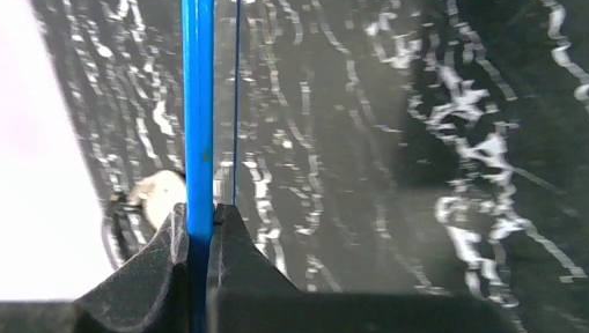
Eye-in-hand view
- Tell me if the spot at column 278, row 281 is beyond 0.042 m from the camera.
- yes
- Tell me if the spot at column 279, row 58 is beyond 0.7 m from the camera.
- no
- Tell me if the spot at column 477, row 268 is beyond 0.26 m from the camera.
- yes
